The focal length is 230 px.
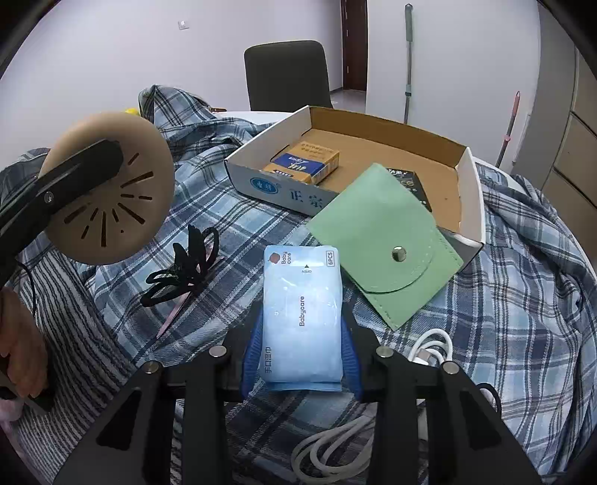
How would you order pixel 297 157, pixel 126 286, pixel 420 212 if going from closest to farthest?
pixel 420 212, pixel 126 286, pixel 297 157

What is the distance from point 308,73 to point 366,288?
39.97 inches

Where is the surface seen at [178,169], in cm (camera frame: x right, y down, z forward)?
(-15.3, -10.2, 25.3)

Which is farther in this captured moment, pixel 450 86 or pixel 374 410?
pixel 450 86

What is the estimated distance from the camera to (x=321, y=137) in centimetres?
30.2

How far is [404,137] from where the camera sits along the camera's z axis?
26.1 cm

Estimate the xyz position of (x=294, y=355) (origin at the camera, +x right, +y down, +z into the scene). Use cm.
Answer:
(-0.1, 4.9, 9.9)

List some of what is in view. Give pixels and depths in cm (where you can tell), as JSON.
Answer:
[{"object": "orange-and-blue packet", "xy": [304, 162], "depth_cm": 22.9}, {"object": "pale blue wipes pack", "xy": [301, 317], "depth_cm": 10.7}, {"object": "white cable", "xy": [428, 347]}]

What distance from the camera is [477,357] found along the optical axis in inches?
4.30

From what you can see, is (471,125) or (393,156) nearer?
(393,156)

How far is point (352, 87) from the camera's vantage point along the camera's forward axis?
10.340ft

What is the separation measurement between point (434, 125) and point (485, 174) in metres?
1.032

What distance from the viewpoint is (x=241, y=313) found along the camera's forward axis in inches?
5.91

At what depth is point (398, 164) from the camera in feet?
0.829

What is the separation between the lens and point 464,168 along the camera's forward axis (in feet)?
0.706

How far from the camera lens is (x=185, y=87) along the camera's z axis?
1.282 meters

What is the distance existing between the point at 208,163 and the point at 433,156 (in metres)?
0.294

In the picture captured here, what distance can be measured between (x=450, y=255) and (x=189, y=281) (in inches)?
7.47
